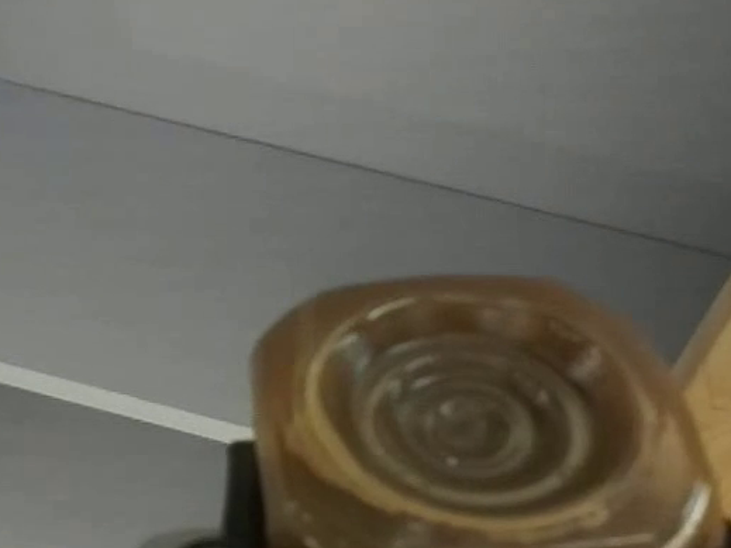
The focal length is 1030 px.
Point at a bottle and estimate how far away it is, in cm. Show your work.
Location: (496, 520)
Edges: (266, 510), (716, 491)
Apparent size = √((716 − 266)² + (510 − 491)²) = 450 px
True size ≈ 5.6 cm
Distance = focal length × true size ÷ apparent size = 1030 × 5.6 ÷ 450 = 12.8 cm
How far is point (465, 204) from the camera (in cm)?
64.0
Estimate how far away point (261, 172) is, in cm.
63.8
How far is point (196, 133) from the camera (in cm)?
65.6
